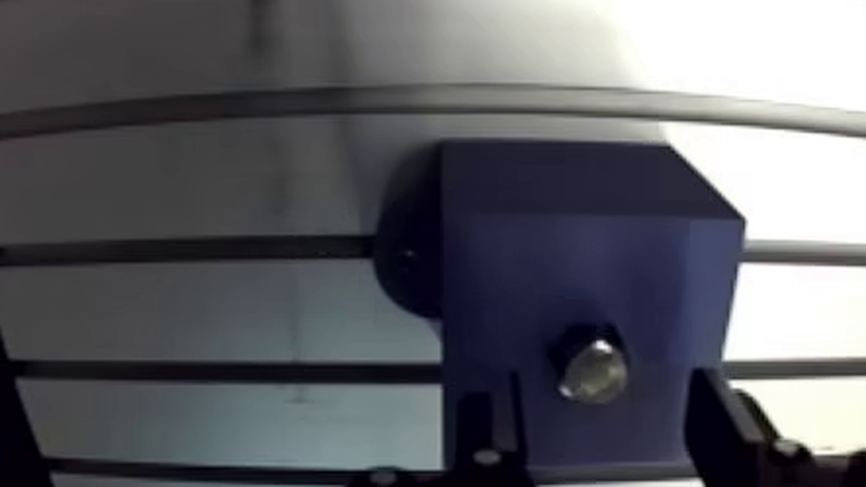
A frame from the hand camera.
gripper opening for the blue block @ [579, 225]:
71mm
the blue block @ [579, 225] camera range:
171mm
